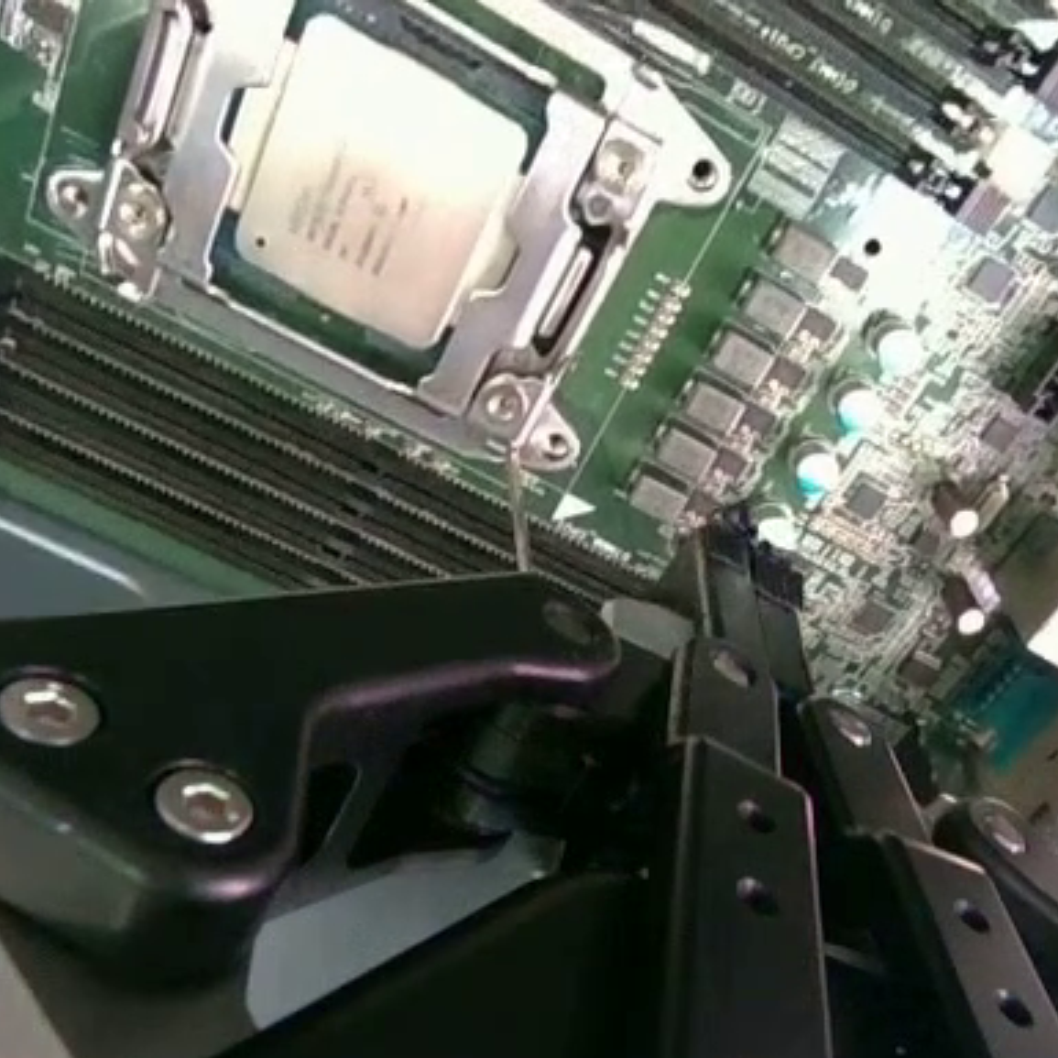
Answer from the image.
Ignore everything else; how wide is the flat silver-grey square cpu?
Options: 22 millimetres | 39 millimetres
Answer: 39 millimetres
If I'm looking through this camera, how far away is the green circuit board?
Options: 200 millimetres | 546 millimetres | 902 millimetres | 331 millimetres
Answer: 200 millimetres
